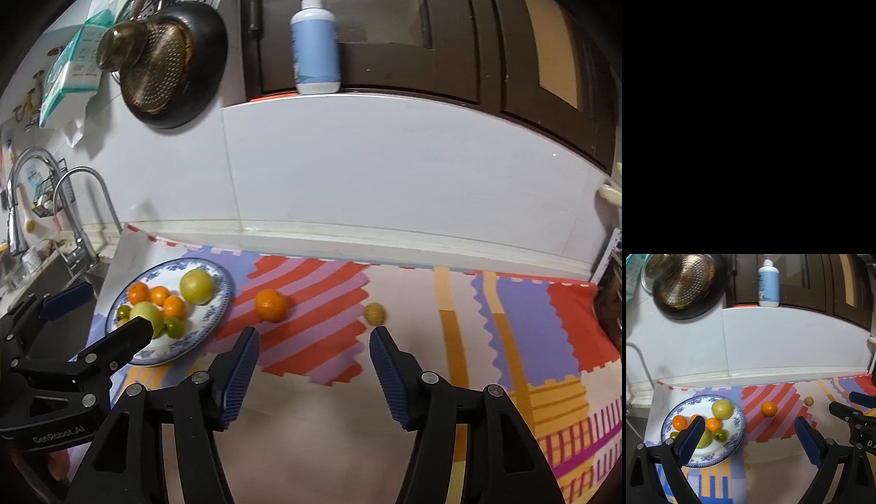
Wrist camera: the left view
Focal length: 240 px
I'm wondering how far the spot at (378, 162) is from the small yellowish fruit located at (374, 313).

The spot at (378, 162) lies at a distance from the small yellowish fruit located at (374, 313) of about 18.6 centimeters.

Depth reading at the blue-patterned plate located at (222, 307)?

The estimated depth of the blue-patterned plate located at (222, 307) from the camera is 29.1 centimeters.

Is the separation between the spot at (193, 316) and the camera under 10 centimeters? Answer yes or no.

No.

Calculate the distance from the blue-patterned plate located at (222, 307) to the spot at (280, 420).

The vector from the blue-patterned plate located at (222, 307) to the spot at (280, 420) has a length of 16.2 centimeters.

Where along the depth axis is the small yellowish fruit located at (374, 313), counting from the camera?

The estimated depth of the small yellowish fruit located at (374, 313) from the camera is 26.2 centimeters.

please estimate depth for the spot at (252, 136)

From where the picture was taken, the spot at (252, 136) is about 28.6 centimeters away.

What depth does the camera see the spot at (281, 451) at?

The spot at (281, 451) appears at a camera distance of 16.3 centimeters.

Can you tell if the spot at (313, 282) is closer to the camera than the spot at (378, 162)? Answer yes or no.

No.

